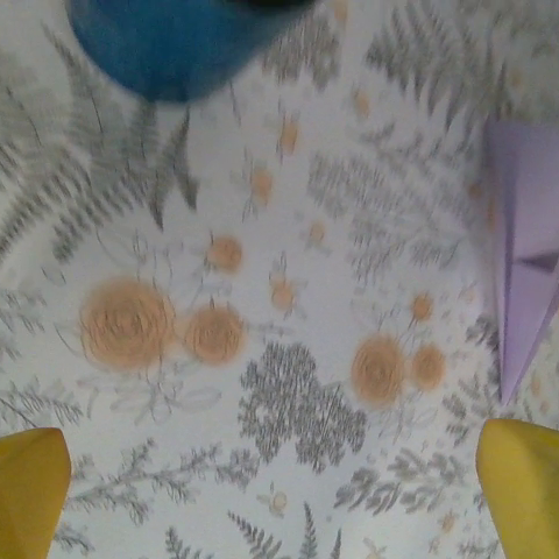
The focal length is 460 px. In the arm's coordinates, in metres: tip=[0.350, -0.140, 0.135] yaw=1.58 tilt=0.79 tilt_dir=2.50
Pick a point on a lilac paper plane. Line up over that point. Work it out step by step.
Lilac paper plane: at (545, 174)
Where the gripper would land: (129, 398)
Gap right in the image ≈ 0.275 m
Gap up in the image ≈ 0.137 m
Image right, in the arm's axes = (cos(yaw), sin(yaw)) = (cos(1.58), sin(1.58)) = (-0.009, 1.000)
Image up, in the arm's axes = (-sin(yaw), cos(yaw)) = (-1.000, -0.009)
Move = gap right × image right + gap up × image up = 0.275 × (-0.009, 1.000) + 0.137 × (-1.000, -0.009) = (-0.139, 0.274) m
Target = tip + move = (0.350, -0.140) + (-0.139, 0.274) = (0.211, 0.134) m
Distance to move = √((-0.139)² + 0.274²) = 0.307 m
Lined up to begin with (within 0.02 m)? 0.307 ≥ 0.02, so no
